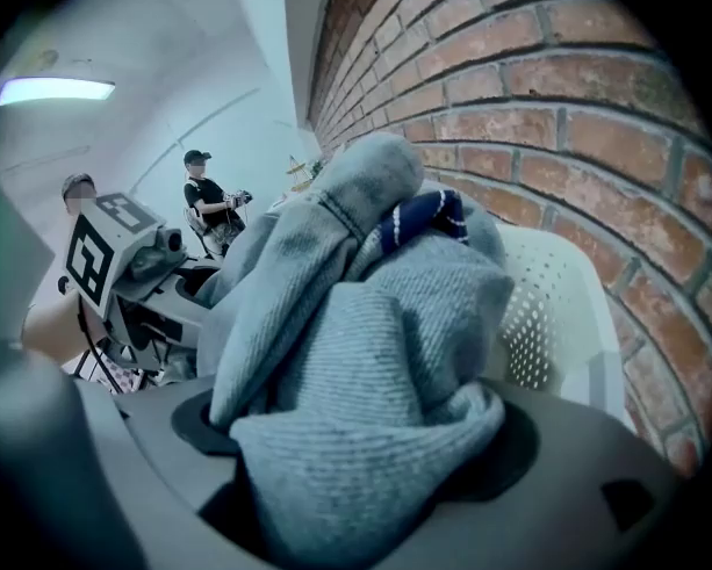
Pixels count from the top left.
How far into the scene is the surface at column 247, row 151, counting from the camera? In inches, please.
64.5
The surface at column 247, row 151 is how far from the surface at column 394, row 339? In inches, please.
104.4
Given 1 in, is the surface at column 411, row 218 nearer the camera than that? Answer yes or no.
no
